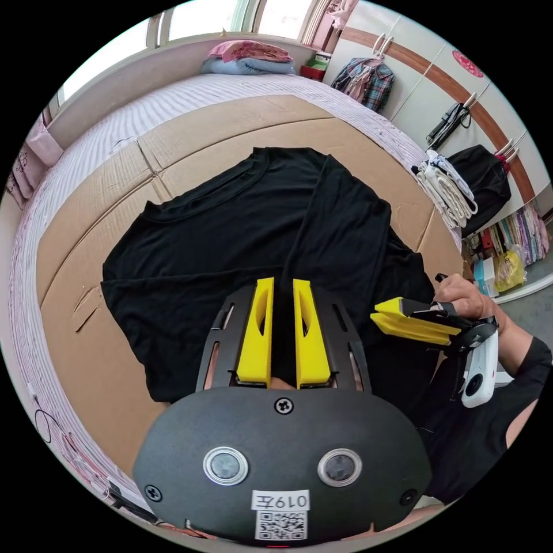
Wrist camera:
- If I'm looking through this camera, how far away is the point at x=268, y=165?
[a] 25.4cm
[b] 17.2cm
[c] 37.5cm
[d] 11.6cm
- [c]
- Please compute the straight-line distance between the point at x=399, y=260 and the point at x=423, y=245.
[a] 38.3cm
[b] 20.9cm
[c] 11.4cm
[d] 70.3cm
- [b]
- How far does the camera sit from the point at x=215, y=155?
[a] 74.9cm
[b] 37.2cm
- [b]
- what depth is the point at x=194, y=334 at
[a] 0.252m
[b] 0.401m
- [a]
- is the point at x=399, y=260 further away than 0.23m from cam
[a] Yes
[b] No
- [a]
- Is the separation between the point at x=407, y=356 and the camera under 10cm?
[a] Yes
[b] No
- [b]
